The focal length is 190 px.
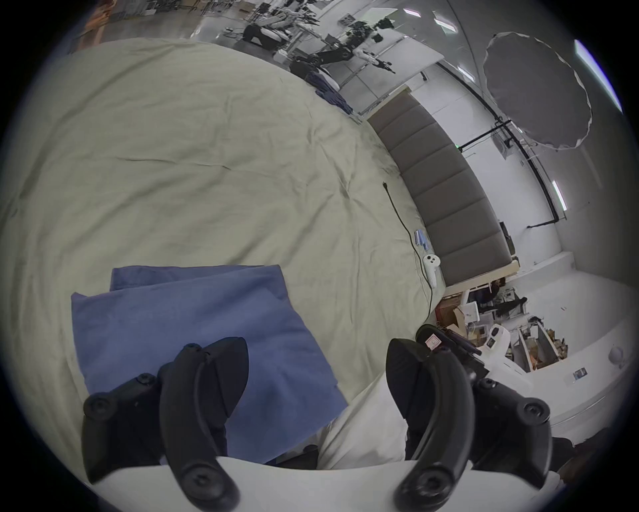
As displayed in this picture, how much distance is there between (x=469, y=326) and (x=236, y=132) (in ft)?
8.029

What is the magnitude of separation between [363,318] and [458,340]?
0.163 metres

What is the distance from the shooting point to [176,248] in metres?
0.159

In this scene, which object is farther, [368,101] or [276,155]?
[368,101]

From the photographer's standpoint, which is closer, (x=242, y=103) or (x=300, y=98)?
(x=242, y=103)

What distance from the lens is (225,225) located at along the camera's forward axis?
0.206m

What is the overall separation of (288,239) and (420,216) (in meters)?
0.807

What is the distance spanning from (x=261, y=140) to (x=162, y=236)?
25.0 centimetres

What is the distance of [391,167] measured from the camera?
805 millimetres

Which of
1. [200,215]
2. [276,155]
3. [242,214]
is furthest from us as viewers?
[276,155]

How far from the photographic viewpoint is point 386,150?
0.908 meters

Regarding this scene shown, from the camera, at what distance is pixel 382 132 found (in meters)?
0.931

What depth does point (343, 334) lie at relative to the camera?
0.270 metres

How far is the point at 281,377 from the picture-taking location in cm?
17.8

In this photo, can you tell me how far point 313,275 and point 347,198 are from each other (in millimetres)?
229

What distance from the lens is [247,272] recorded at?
0.200m

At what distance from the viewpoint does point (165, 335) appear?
12.2 cm

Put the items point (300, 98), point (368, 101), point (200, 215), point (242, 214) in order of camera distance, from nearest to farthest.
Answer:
1. point (200, 215)
2. point (242, 214)
3. point (300, 98)
4. point (368, 101)

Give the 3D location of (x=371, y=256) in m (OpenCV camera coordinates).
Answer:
(0.112, 0.000, 0.397)

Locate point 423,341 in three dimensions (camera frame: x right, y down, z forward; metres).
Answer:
(0.154, 0.125, 0.236)

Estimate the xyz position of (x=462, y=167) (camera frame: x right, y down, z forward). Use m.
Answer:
(0.672, -0.418, 0.656)

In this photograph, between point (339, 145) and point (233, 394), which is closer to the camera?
point (233, 394)

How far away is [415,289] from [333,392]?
398 millimetres
